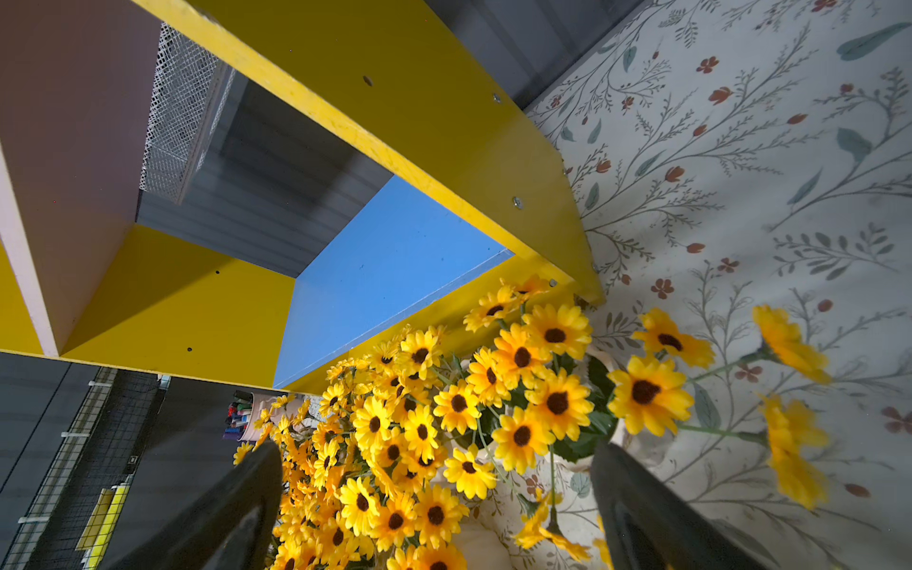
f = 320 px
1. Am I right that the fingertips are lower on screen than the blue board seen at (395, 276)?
yes
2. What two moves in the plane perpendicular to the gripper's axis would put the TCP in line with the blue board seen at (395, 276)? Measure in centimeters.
left: 5 cm; down: 6 cm
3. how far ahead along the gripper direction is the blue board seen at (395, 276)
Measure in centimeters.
25 cm
